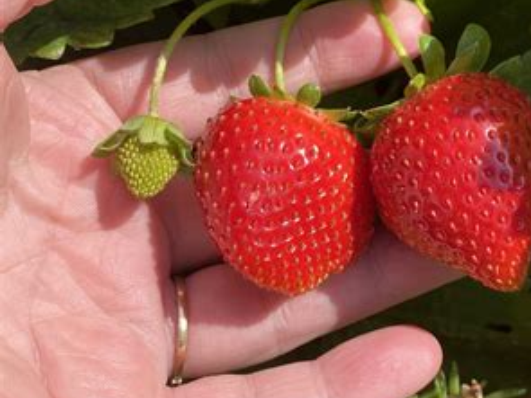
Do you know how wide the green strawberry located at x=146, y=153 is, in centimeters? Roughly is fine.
2 cm

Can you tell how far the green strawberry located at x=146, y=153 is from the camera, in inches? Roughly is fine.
15 in

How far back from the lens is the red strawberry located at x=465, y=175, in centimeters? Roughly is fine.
38 cm

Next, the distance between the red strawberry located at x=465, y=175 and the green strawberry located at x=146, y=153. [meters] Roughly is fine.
0.06 m

